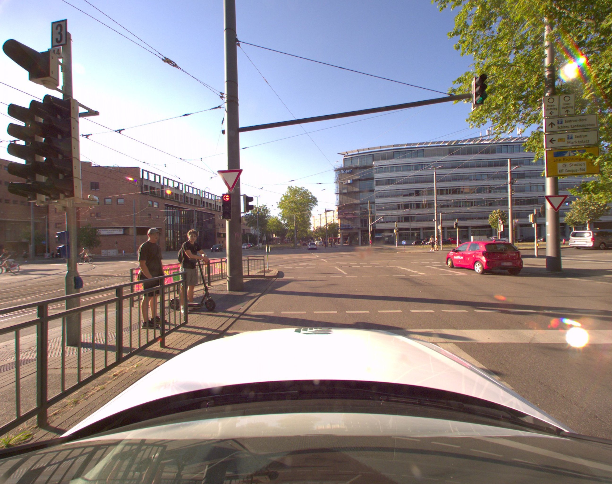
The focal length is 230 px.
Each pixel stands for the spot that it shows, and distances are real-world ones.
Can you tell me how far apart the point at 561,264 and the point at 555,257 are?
5.41m

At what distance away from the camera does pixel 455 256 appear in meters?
12.0

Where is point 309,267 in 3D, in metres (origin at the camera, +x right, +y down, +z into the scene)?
(-0.03, 1.61, 13.80)

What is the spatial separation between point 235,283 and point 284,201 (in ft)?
214

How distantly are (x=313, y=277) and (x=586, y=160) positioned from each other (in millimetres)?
12812

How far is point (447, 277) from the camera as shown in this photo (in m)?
9.25

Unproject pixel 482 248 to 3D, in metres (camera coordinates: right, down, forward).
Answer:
(7.59, 0.35, 10.13)

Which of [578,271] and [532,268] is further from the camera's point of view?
[532,268]

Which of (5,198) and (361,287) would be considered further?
(5,198)

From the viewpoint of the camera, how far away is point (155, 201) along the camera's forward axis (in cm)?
5809

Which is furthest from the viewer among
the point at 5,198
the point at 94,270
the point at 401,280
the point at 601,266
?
the point at 5,198

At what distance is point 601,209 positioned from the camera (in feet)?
84.7

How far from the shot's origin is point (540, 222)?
56.8 meters

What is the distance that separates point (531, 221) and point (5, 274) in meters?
37.5

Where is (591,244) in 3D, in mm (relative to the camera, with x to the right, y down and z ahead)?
(25715, 330, 20941)

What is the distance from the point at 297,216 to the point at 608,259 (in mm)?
58031

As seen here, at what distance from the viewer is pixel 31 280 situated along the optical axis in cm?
1267

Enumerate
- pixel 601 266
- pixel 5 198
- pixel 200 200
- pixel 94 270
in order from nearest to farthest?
1. pixel 601 266
2. pixel 94 270
3. pixel 5 198
4. pixel 200 200

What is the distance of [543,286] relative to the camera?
7342mm

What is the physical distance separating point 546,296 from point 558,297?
0.78 feet

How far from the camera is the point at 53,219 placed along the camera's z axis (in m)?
50.7

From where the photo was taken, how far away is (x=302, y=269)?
514 inches

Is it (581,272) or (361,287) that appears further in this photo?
(581,272)
